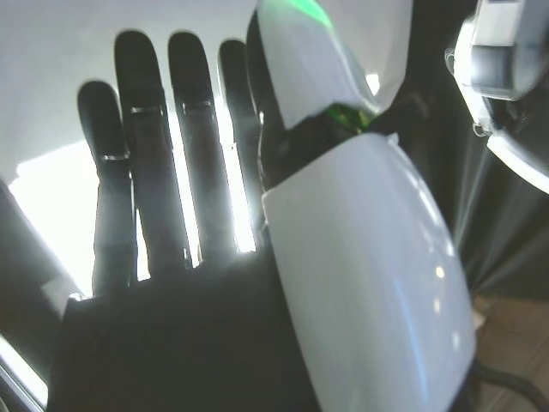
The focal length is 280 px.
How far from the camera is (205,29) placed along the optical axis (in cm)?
23.8

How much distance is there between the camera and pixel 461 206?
0.655 metres

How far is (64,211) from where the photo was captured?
281 millimetres

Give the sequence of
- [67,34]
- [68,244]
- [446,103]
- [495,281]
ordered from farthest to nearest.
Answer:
[495,281], [446,103], [68,244], [67,34]

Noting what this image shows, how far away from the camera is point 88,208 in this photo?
11.49 inches

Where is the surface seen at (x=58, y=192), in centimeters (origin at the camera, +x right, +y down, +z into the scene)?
(-21.9, -2.9, 26.5)

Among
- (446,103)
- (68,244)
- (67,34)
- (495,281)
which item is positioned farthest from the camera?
(495,281)

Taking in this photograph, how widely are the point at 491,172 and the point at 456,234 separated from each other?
0.189 m

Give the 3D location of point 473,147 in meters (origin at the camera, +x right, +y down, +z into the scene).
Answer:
(0.425, -0.159, 0.571)

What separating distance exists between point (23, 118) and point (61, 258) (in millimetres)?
161

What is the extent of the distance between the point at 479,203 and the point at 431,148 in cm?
18.6

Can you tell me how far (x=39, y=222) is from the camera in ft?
0.896

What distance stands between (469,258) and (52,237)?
0.911 meters

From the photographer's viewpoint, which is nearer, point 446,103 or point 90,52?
point 90,52

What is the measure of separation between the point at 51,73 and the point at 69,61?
0.058 feet

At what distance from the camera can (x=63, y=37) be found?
0.197m

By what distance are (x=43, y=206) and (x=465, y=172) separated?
0.751 meters

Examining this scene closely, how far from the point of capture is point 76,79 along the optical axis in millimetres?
217

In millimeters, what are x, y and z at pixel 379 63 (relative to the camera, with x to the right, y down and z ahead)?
(142, -218, 369)

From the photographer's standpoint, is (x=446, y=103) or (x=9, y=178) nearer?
(x=9, y=178)

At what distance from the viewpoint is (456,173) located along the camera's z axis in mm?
611

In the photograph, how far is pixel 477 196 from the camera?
62.4 centimetres

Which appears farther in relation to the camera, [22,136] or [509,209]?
[509,209]
